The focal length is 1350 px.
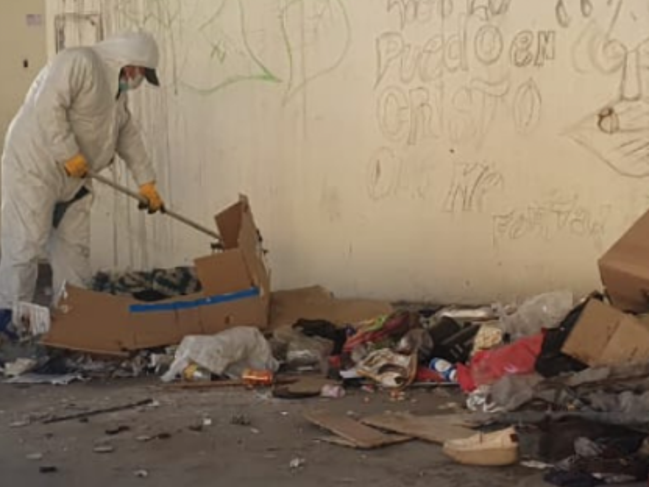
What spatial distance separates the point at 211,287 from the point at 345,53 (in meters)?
2.07

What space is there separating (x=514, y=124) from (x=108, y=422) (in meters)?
3.21

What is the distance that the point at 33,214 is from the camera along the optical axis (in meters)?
7.47

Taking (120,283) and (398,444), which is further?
(120,283)

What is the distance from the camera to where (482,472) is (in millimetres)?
4715

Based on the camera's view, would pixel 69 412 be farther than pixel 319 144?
No

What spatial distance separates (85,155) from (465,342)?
2522 mm

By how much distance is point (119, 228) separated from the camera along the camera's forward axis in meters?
9.12

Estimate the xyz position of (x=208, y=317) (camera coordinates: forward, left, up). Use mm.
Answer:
(6834, 580, -373)

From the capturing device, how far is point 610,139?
752 cm

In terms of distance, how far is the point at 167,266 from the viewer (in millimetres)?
8969

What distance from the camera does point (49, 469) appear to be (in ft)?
16.3

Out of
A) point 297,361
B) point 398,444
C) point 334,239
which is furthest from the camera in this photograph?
point 334,239

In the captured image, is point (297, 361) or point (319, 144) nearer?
point (297, 361)

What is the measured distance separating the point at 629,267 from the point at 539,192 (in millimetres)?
1918

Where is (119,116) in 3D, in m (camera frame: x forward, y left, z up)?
(7.71, 1.15, 0.72)

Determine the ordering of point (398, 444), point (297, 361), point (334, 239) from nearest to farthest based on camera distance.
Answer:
point (398, 444) → point (297, 361) → point (334, 239)

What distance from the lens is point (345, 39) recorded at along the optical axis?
27.1 ft

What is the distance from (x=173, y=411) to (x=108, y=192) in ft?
11.6

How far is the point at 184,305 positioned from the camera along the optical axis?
6815 millimetres

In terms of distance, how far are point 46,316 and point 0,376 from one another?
465 mm

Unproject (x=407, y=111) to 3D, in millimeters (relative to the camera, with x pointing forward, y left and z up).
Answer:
(8090, -503, 791)

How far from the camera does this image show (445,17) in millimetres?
7921
